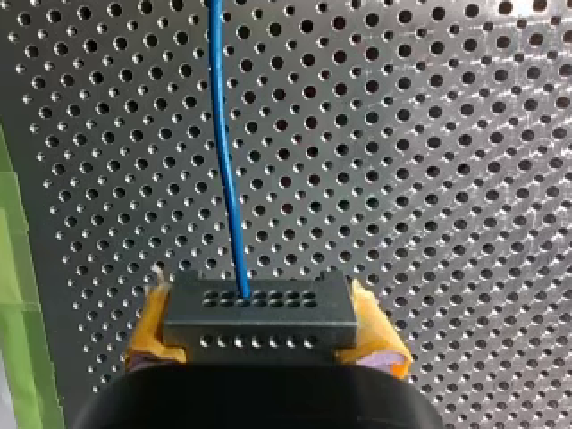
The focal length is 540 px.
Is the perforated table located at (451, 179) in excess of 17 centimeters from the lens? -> Yes
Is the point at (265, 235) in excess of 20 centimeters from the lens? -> Yes
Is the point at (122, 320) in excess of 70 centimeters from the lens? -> No
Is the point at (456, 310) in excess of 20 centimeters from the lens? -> Yes
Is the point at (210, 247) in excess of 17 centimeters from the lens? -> Yes
